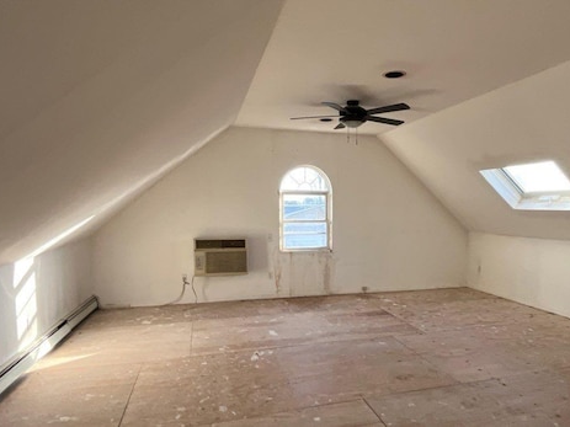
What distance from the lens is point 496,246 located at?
527 cm

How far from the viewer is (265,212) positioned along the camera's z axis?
5.09m

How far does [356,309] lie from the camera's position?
461 centimetres

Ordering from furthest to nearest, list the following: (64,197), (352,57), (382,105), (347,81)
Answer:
(382,105), (347,81), (352,57), (64,197)

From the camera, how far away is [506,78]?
9.30 feet

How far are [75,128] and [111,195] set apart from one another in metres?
1.84

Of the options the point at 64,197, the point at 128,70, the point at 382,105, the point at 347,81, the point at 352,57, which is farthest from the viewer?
the point at 382,105

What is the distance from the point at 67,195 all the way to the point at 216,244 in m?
2.78

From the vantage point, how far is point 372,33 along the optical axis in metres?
2.20

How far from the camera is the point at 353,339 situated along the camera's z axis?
3585mm

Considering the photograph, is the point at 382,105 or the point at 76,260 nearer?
the point at 382,105

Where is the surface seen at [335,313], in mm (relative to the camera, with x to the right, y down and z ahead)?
(624, 1222, 4457)

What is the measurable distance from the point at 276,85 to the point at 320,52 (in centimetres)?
76

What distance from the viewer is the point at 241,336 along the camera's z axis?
3.70m

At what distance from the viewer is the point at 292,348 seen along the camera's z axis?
11.1ft

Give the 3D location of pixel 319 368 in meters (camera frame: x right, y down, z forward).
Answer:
(0.28, 1.26, 2.95)

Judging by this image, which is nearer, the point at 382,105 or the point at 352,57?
the point at 352,57

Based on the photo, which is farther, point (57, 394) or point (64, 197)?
point (57, 394)

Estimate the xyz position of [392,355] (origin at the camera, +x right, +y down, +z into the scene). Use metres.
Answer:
(0.95, 1.25, 3.19)

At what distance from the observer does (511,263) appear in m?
5.02

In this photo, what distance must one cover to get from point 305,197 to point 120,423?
144 inches

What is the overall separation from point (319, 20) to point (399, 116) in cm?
235

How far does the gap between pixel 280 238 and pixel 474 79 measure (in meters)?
3.13
